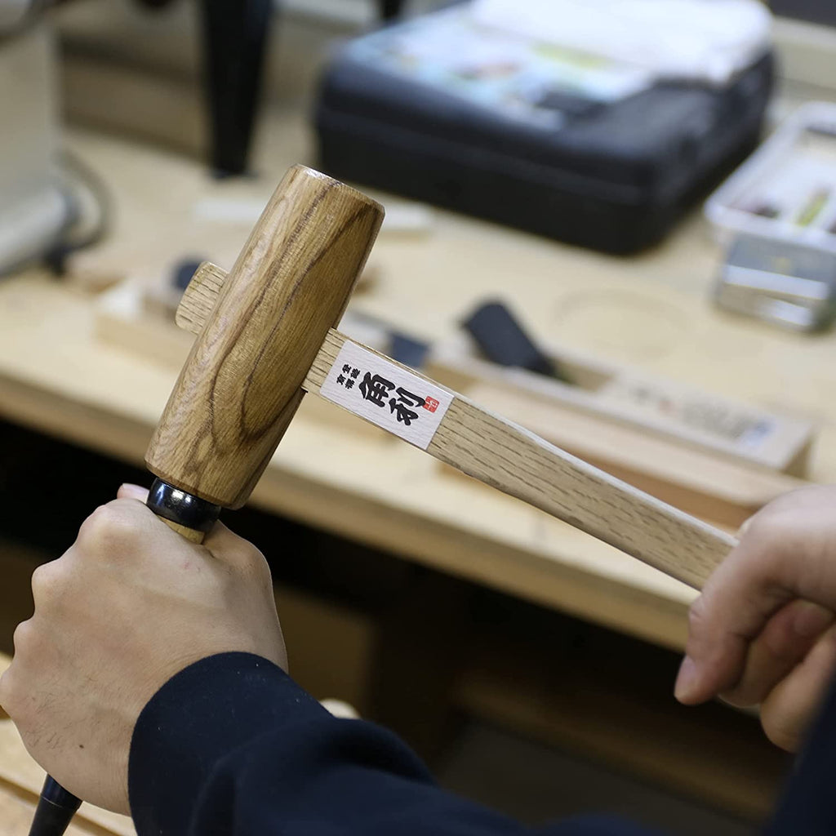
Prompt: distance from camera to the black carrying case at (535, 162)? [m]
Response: 1.332 meters

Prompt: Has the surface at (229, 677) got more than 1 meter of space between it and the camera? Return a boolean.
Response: false

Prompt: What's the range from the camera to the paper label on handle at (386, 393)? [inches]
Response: 29.7 inches

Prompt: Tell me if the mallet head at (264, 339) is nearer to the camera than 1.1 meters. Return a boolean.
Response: true

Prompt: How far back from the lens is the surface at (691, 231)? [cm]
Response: 142.5 centimeters

